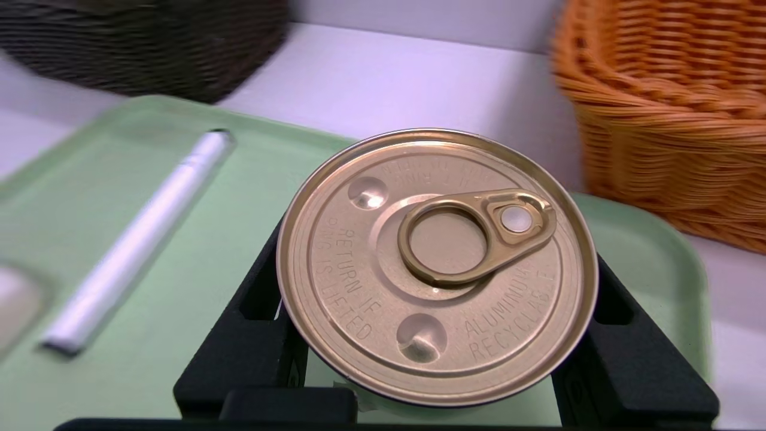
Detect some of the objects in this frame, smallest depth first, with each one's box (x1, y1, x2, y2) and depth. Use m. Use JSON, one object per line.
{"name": "orange wicker basket", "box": [553, 0, 766, 253], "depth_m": 0.137}
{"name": "white object", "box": [0, 266, 43, 357], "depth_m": 0.179}
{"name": "white marker", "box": [42, 131, 231, 356], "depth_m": 0.183}
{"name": "green tray", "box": [0, 96, 710, 431], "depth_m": 0.238}
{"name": "dark brown wicker basket", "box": [0, 0, 289, 103], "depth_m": 0.261}

